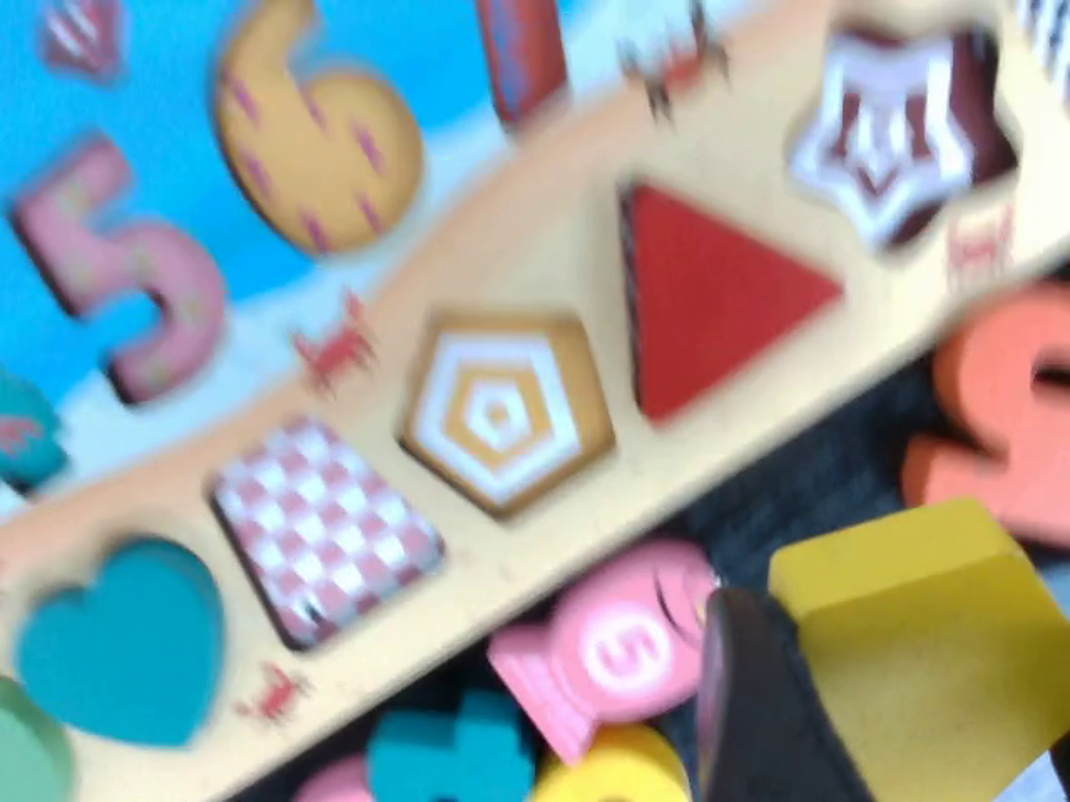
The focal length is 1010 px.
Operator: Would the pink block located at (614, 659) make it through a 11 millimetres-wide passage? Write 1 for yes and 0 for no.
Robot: 0
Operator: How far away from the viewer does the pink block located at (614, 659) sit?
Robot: 17 centimetres
